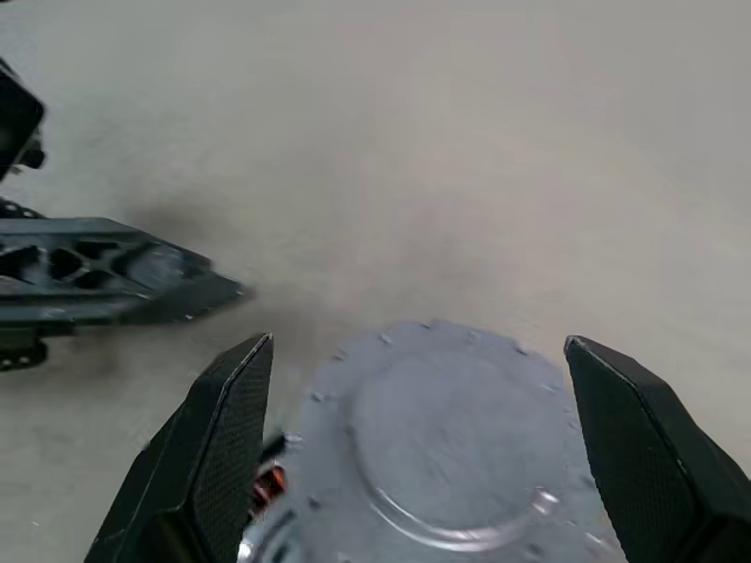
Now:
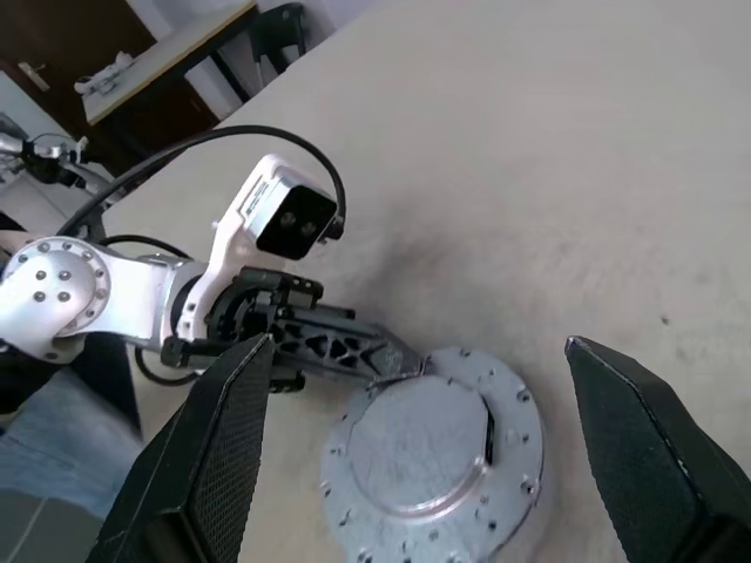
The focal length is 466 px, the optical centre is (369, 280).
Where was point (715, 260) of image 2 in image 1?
hidden
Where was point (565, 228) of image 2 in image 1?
[430, 316]
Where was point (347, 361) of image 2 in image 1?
moved
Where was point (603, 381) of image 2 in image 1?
on the gripper
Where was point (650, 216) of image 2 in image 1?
[533, 325]
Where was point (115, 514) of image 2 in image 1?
on the gripper
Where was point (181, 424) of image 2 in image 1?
on the gripper
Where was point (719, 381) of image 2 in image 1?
out of view
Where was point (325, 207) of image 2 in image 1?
moved
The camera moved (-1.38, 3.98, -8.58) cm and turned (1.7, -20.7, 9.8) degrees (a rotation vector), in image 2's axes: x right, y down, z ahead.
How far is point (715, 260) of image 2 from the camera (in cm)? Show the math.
In image 1: hidden, so can't triangulate
Depth ≈ 20.6 cm
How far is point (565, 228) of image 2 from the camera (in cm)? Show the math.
In image 1: (430, 316)
Lens distortion: small
Corrected for the turn = (430, 316) rotated by (-1.7, 20.7, -9.8) degrees = (626, 307)
Disparity in y = 307 - 228 = 79 px
Pixels from centre = 307 - 280 = 27 px
Depth = (focal length · move down - pixels from centre · move ahead) / disparity = (466 · 3.98 - 27 · (-8.58)) / 79 = (1854.68 - (-231.66)) / 79 = 2086.34 / 79 = 26.4 cm
